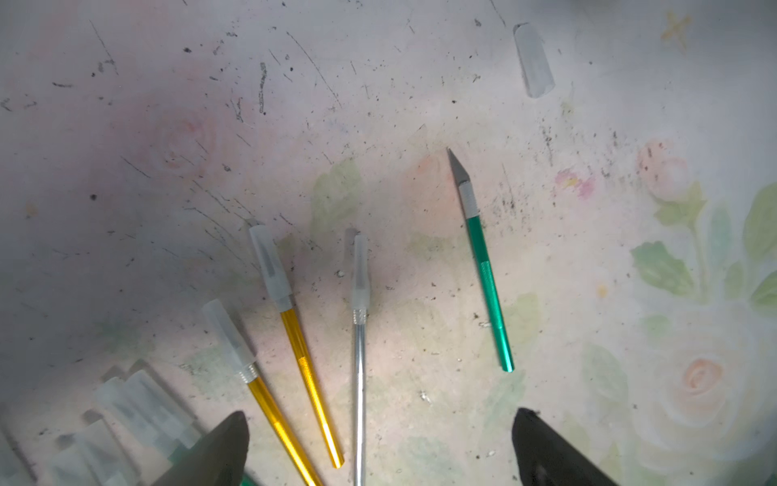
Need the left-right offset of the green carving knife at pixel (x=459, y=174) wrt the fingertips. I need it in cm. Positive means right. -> 4.8
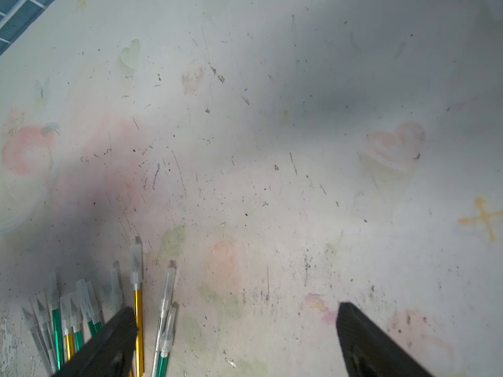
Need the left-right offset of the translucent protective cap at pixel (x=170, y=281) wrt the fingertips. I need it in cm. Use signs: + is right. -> -6.8
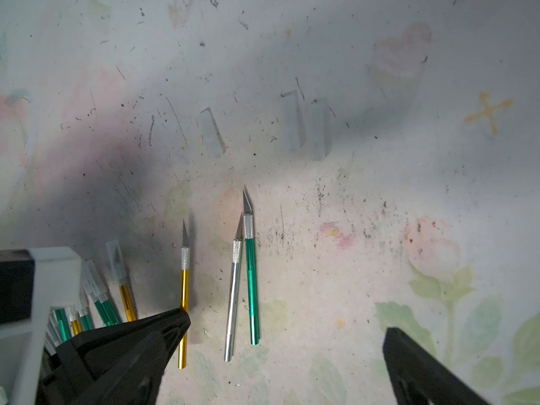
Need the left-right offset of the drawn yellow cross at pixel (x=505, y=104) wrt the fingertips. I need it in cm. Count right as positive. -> 15.3
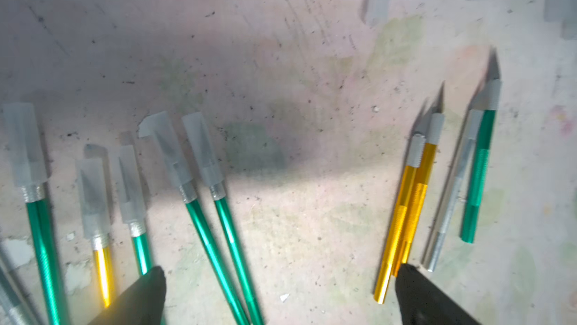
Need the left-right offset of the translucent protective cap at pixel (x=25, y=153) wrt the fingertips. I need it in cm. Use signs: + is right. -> -13.3
